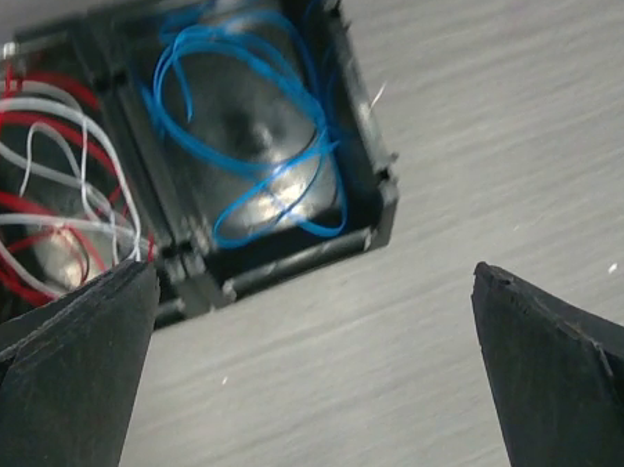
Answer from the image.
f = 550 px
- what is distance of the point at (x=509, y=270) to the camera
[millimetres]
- 413 mm
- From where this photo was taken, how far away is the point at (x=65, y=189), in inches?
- 12.9 in
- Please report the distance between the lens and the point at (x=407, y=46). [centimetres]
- 36.0 cm
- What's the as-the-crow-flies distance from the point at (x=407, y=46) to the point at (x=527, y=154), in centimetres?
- 12.2 cm
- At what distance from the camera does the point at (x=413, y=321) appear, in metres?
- 0.406 m
